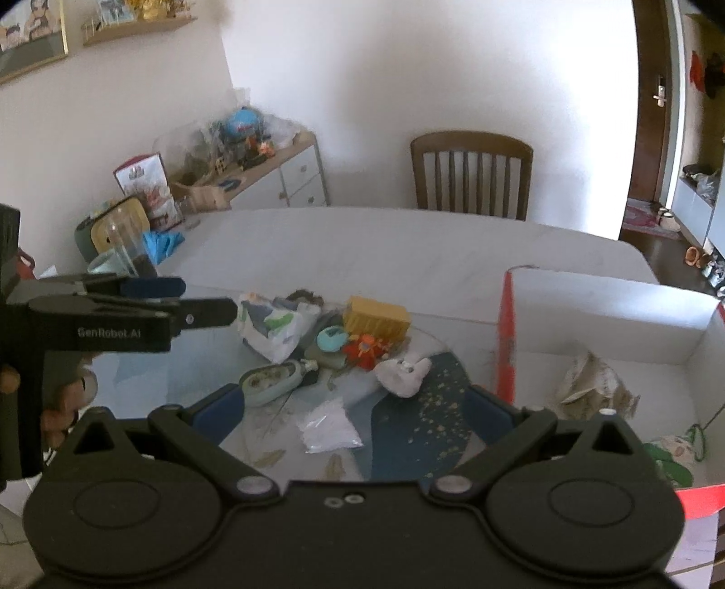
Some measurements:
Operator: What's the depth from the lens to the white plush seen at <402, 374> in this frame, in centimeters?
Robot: Its depth is about 32.9 cm.
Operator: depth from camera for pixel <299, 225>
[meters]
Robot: 0.679 m.
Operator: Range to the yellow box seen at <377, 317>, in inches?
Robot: The yellow box seen at <377, 317> sits about 14.6 in away.
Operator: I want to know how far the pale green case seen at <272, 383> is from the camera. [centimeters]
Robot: It's roughly 35.6 cm from the lens.
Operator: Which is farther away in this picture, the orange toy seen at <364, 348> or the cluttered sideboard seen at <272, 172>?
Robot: It would be the cluttered sideboard.
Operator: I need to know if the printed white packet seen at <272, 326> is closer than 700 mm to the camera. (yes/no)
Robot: yes
